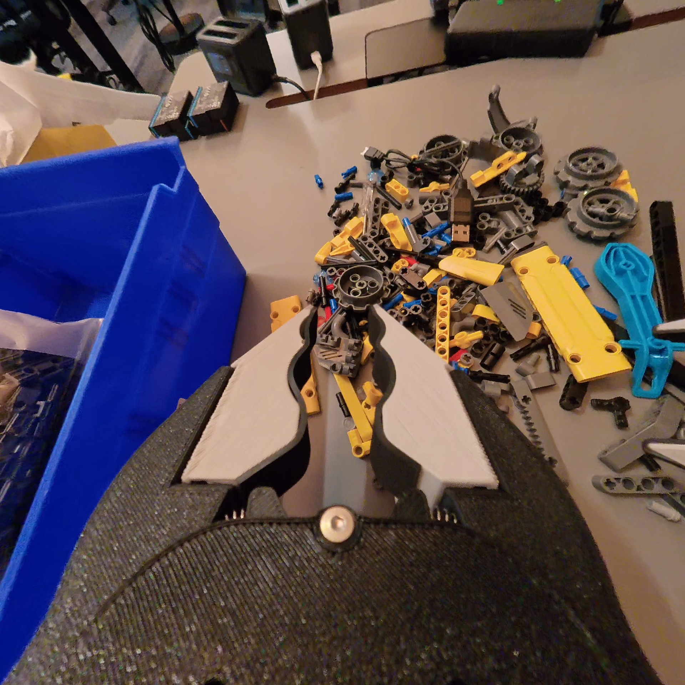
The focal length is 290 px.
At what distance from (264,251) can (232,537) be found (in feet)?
0.769

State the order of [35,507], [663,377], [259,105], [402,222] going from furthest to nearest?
1. [259,105]
2. [402,222]
3. [663,377]
4. [35,507]

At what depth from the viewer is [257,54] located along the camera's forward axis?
321mm

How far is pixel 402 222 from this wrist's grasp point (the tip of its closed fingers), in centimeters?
12.6

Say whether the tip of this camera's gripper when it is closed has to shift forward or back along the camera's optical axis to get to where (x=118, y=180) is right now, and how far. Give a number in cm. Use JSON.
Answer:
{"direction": "forward", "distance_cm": 2.0}

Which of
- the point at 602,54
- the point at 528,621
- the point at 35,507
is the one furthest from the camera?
the point at 602,54

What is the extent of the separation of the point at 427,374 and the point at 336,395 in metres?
0.098

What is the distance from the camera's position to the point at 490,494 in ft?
0.200

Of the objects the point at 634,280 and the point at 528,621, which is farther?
the point at 634,280

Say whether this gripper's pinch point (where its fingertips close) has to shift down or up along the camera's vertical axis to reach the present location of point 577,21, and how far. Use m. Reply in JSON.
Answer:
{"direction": "up", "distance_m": 0.268}

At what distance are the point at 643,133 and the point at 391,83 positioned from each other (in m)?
0.230

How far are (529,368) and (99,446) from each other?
20.9 centimetres

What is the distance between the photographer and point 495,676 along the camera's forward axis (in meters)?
0.037

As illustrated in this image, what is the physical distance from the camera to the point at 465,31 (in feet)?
0.925

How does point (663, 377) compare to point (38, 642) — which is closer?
point (38, 642)

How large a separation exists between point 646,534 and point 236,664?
19.1 centimetres

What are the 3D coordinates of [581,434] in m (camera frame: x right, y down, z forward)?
(0.129, 0.050, 0.155)

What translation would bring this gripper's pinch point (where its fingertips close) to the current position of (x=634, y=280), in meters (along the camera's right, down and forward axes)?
(0.177, -0.023, 0.022)

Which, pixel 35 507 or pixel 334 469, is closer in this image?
pixel 35 507

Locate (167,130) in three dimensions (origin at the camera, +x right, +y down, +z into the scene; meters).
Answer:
(-0.199, -0.242, 0.327)

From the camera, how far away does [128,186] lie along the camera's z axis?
17.5cm

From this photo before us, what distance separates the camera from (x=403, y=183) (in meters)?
0.248

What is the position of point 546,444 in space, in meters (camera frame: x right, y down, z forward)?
(0.107, 0.053, 0.150)

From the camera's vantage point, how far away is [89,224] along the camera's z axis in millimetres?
204

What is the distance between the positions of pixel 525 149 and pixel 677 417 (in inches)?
8.19

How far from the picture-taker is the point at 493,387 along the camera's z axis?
6.28 inches

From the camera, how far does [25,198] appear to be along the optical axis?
0.188 meters
